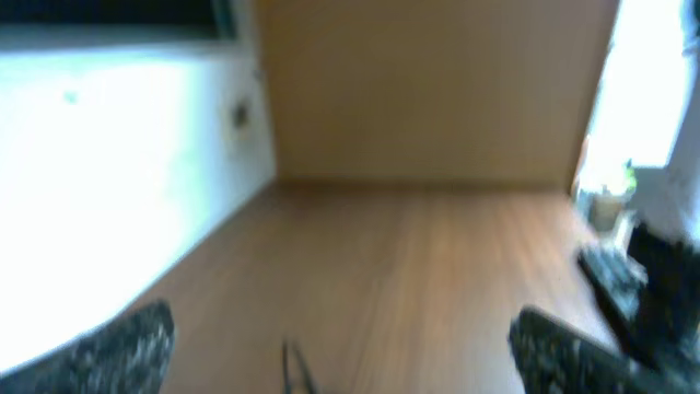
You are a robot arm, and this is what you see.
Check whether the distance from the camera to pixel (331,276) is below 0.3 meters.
No

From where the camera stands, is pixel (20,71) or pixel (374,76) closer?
Pixel (20,71)

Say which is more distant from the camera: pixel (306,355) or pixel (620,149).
Pixel (620,149)

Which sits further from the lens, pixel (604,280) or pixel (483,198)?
Pixel (483,198)

